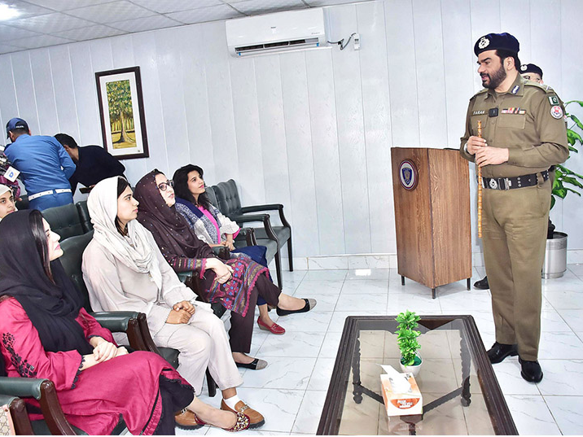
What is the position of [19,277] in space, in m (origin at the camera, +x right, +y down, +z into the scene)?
(-1.05, 0.23, 2.00)

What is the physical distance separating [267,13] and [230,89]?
0.82m

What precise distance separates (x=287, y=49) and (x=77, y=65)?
234 cm

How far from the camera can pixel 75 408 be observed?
6.21 ft

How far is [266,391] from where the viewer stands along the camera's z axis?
9.67ft

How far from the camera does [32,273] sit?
6.61 feet

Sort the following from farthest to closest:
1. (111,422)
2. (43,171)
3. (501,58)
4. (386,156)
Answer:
1. (386,156)
2. (43,171)
3. (501,58)
4. (111,422)

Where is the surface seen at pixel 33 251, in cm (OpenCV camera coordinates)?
(-101, 13, 202)

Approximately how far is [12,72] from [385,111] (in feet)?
13.5

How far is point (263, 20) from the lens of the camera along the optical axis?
15.9 feet

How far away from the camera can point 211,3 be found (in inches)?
176

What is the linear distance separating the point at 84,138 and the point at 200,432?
4124 millimetres

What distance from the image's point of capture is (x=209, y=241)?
12.8 ft

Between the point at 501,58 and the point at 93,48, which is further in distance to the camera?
the point at 93,48

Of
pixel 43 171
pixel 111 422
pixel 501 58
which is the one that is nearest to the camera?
pixel 111 422

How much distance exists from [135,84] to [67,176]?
4.49 ft

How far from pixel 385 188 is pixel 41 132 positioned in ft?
12.6

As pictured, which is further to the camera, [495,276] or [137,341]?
[495,276]

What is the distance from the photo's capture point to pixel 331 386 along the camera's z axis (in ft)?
6.86

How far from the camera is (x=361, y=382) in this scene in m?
2.15

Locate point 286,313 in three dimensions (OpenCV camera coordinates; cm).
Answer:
(-4, 75, 409)

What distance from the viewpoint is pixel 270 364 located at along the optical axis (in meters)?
3.29

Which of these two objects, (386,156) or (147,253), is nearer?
(147,253)
